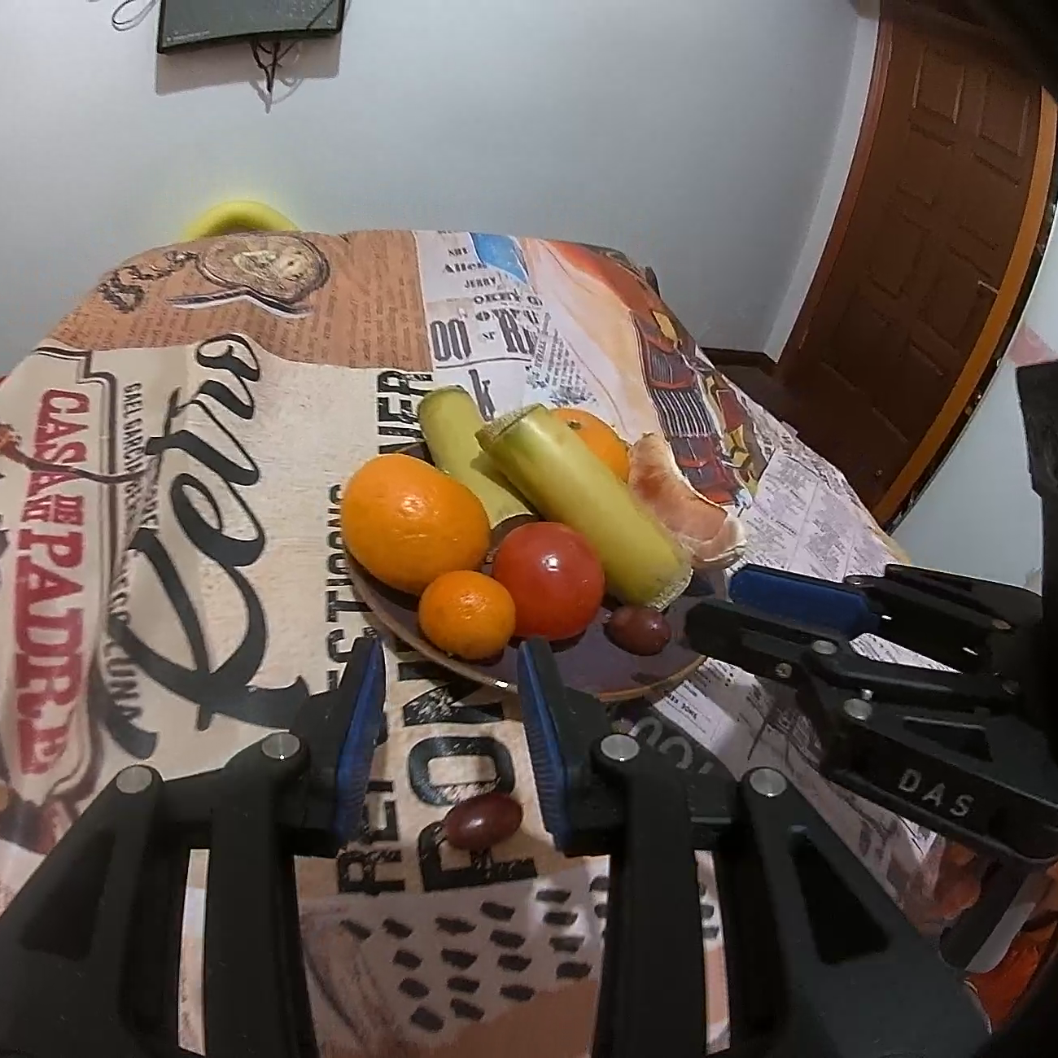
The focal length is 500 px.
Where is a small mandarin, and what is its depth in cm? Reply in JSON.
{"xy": [468, 615], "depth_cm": 16.3}
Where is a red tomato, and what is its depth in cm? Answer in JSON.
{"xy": [549, 579], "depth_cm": 18.3}
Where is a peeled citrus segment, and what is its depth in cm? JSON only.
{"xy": [688, 509], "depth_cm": 23.1}
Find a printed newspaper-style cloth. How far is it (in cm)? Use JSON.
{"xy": [130, 530], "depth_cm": 20.5}
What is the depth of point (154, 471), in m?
0.229
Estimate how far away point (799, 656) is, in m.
0.107
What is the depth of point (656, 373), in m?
0.388
